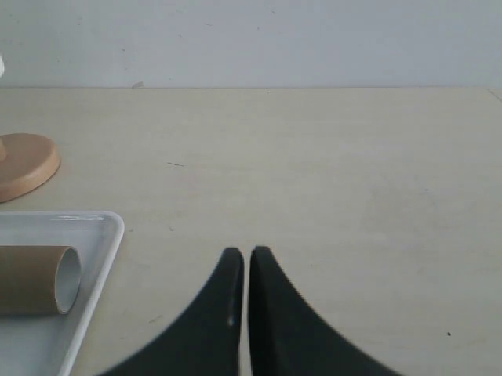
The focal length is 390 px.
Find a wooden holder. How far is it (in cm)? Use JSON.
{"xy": [28, 156], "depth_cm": 46.5}
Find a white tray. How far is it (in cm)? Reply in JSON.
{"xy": [39, 346], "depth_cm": 28.8}
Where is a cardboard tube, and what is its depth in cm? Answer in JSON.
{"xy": [39, 274], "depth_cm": 28.6}
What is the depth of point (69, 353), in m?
0.275
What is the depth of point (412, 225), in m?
0.388
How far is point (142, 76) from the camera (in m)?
0.671
